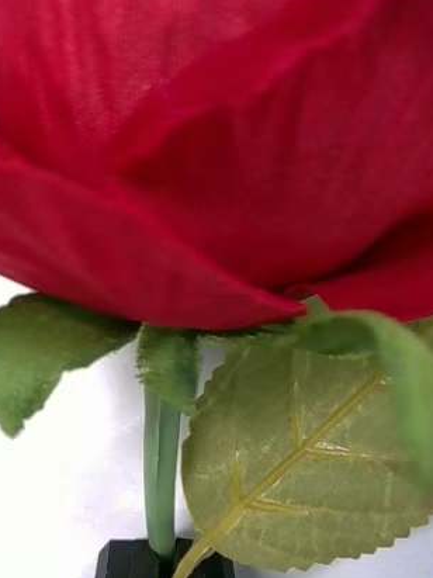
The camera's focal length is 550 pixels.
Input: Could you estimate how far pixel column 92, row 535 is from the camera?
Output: 10.8 cm
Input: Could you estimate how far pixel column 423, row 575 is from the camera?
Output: 10.7 cm
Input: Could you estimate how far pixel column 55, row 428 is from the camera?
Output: 11.0 cm
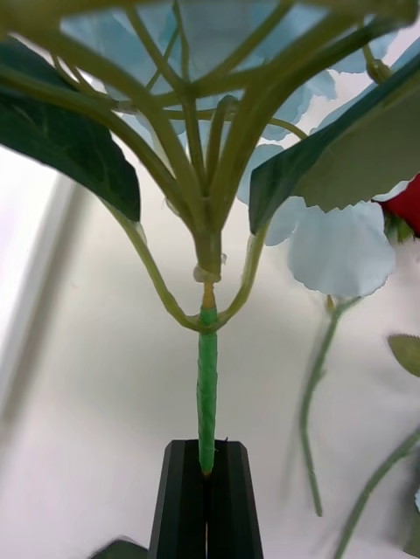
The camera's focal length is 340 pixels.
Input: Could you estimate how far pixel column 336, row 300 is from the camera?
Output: 28.7 cm
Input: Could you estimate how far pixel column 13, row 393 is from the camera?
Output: 27.6 cm
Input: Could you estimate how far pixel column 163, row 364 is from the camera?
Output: 28.1 cm
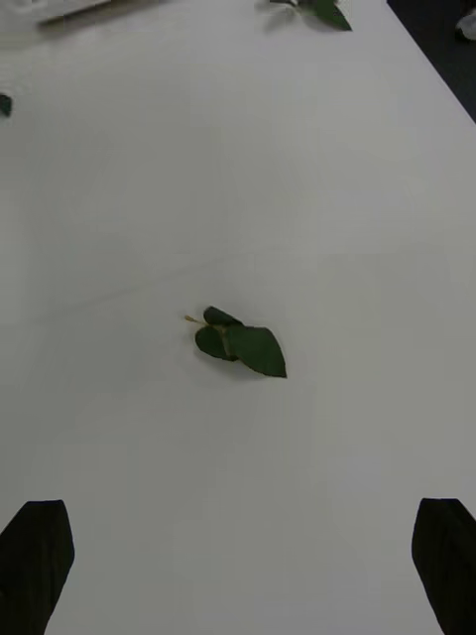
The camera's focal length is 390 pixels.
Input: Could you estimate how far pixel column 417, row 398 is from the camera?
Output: 36.5 cm
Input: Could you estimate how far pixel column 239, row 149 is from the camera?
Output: 49.5 cm
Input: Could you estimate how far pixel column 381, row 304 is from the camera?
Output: 40.2 cm
